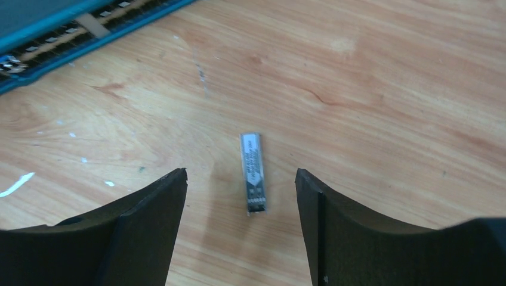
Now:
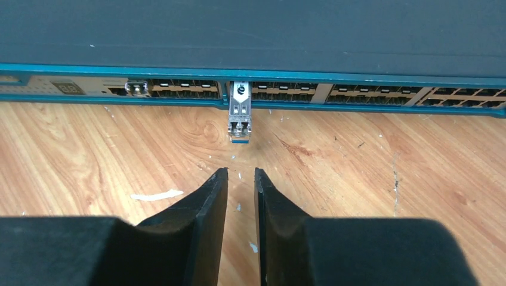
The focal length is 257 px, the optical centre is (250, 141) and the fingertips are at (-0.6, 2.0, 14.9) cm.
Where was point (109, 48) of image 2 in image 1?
out of view
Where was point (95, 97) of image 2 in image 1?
out of view
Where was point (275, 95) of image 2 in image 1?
[57, 49]
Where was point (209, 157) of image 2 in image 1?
[39, 133]
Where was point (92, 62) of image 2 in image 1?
out of view
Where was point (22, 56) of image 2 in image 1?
out of view
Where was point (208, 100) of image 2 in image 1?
[7, 84]
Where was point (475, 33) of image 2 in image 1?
out of view
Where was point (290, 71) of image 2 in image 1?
[30, 24]
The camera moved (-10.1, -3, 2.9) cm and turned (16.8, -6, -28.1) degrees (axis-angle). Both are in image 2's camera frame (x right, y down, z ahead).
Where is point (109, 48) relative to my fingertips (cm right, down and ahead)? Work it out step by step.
In image 1: out of view, so can't triangulate
Depth ≈ 16.3 cm
Right of the camera ≈ -9.1 cm
Down from the camera ≈ -6.0 cm
Offset = (right, down, depth) − fingertips = (-9.1, -6.0, 16.3) − (-0.6, 2.0, 14.9) = (-8.5, -8.0, 1.4) cm
Is that point where the fingertips would close? no
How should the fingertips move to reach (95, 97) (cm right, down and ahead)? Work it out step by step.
In image 1: out of view, so can't triangulate
Depth ≈ 19.1 cm
Right of the camera ≈ -11.7 cm
Down from the camera ≈ -3.3 cm
Offset = (right, down, depth) − fingertips = (-11.7, -3.3, 19.1) − (-0.6, 2.0, 14.9) = (-11.1, -5.3, 4.2) cm
Is that point where the fingertips would close? no
